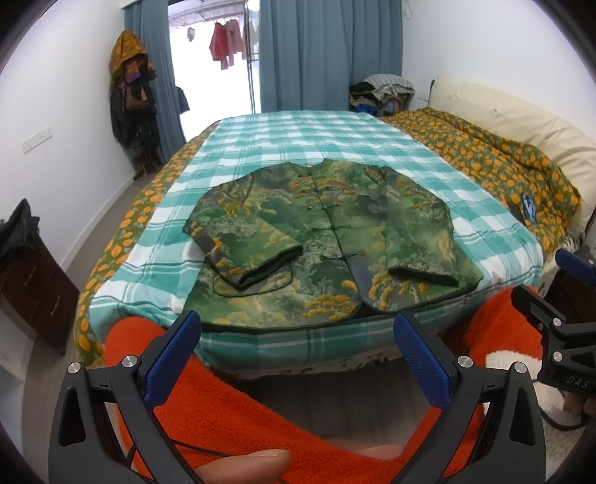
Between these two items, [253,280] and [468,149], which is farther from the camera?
[468,149]

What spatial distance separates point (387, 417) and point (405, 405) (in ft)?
0.31

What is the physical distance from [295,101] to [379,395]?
7.240 feet

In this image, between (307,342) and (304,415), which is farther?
(304,415)

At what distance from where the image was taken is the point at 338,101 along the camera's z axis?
5.693ft

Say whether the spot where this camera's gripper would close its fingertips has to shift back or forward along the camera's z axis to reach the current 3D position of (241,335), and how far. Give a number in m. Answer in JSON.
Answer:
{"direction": "forward", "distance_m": 0.166}

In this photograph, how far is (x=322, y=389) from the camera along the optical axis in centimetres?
78.6

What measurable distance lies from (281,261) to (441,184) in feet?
2.22

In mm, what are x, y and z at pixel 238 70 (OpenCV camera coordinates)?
(-526, -1703, 1635)

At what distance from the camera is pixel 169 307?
0.32 metres

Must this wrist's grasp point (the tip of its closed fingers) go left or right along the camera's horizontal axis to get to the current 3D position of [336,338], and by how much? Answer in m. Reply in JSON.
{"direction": "right", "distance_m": 0.064}

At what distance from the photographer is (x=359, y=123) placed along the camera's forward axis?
122.8cm

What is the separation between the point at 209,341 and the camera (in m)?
0.29

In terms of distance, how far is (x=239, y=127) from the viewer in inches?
50.38

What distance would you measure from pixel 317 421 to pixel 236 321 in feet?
2.29

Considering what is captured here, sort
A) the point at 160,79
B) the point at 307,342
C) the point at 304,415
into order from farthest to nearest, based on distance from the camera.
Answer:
the point at 160,79
the point at 304,415
the point at 307,342

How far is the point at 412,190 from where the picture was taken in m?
0.51

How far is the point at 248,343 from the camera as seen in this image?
0.30 meters

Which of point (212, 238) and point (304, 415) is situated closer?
point (212, 238)

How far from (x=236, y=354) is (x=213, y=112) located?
7.801 ft

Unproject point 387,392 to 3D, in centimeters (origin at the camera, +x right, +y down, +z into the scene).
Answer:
(38.2, 57.9, 74.9)

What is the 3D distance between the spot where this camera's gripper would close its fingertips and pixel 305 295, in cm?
20.1

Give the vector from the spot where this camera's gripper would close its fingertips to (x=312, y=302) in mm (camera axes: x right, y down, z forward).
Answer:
(27, 39, 189)

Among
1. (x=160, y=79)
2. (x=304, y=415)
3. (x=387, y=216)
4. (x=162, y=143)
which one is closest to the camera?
(x=387, y=216)

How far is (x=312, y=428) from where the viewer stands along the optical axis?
0.67 metres

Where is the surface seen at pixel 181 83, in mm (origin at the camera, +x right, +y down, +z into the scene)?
(-1120, -1662, 1626)

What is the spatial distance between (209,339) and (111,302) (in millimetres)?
166
